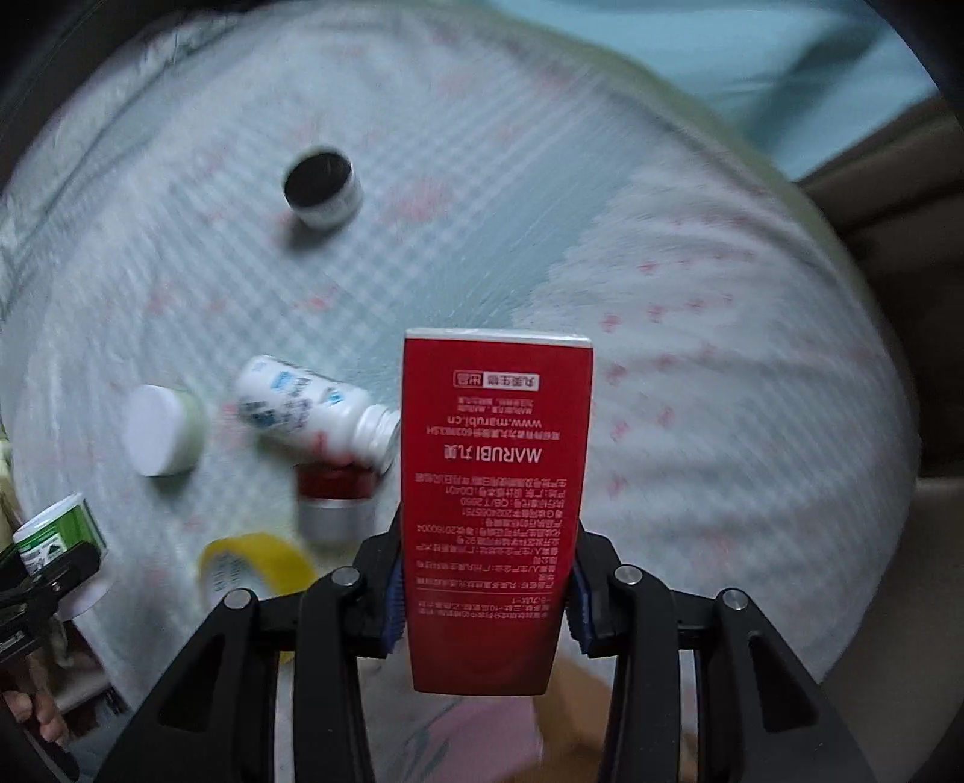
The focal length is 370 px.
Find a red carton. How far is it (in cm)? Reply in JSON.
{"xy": [494, 482], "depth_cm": 8.0}
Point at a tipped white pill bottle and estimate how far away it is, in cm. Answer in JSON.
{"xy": [308, 413], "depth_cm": 20.6}
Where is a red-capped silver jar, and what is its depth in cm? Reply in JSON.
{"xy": [335, 497], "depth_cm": 20.4}
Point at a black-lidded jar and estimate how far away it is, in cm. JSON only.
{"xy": [323, 187], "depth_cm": 21.8}
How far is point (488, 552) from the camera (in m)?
0.082
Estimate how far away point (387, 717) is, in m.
0.216
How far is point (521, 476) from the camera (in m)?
0.081
